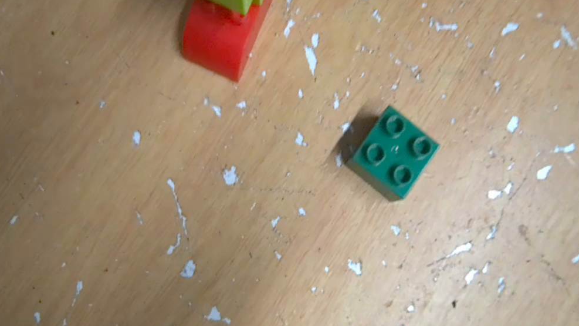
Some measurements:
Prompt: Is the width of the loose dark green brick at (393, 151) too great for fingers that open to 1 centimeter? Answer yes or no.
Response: yes

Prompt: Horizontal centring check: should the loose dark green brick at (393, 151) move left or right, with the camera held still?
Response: left

